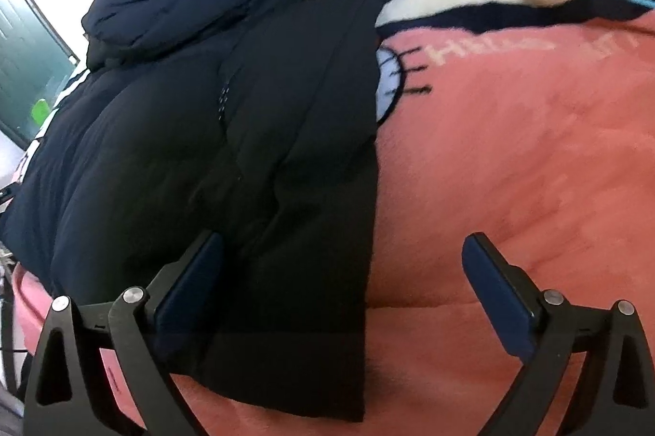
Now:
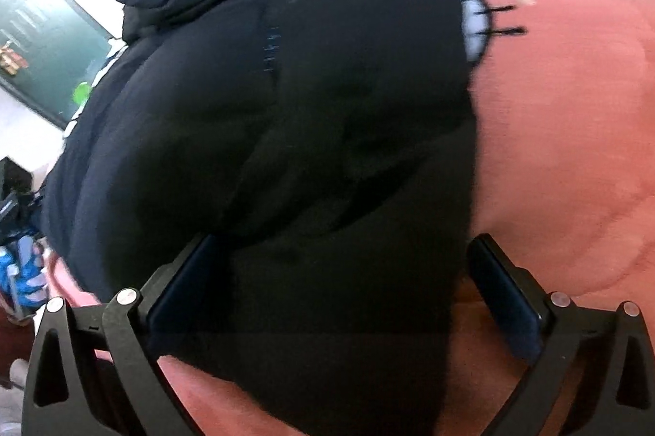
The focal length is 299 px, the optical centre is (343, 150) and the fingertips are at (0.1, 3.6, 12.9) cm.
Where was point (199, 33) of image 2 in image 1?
[163, 78]
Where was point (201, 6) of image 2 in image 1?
[164, 48]
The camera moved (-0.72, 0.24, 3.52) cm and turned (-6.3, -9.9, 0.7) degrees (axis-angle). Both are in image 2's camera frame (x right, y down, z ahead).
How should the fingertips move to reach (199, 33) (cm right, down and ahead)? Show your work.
In image 1: (163, 78)
Lens distortion: too large to triangulate
Depth ≈ 15.8 cm
Right of the camera ≈ -8.9 cm
Down from the camera ≈ -7.2 cm
From the fingertips = (right, down, depth) − fingertips = (-8.9, -7.2, 15.8) − (0.1, 3.6, 12.9) = (-9.0, -10.8, 2.9) cm
Between the fingers? no
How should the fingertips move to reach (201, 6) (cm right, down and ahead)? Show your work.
In image 1: (164, 48)
Lens distortion: too large to triangulate
Depth ≈ 21.0 cm
Right of the camera ≈ -12.0 cm
Down from the camera ≈ -12.2 cm
From the fingertips = (right, down, depth) − fingertips = (-12.0, -12.2, 21.0) − (0.1, 3.6, 12.9) = (-12.1, -15.8, 8.1) cm
Between the fingers? no
